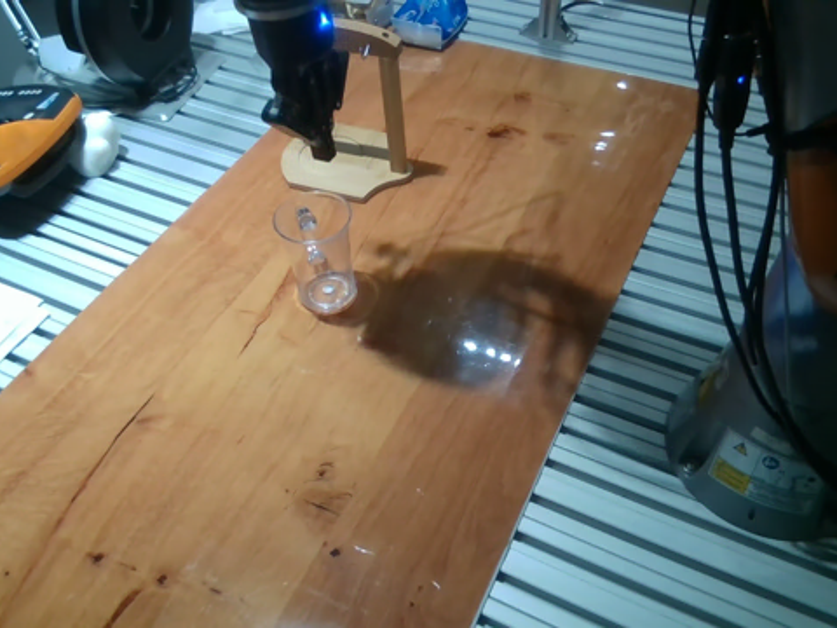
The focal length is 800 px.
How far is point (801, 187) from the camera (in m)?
0.505
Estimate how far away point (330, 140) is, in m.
0.829
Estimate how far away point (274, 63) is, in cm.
72.8
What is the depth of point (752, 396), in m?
0.690
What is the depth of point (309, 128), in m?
0.784
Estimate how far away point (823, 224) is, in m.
0.500
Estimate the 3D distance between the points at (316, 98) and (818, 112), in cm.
45.7
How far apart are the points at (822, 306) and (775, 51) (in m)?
0.167
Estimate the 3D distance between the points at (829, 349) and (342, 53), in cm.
52.5
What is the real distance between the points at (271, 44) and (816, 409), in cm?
56.0
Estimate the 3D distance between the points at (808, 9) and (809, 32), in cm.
1.3
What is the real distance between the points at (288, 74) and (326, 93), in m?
0.059
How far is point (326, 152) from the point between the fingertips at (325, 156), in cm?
1.8
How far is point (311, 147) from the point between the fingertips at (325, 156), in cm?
2.7
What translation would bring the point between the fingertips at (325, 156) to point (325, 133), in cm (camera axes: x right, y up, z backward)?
0.4, 1.7, 3.0
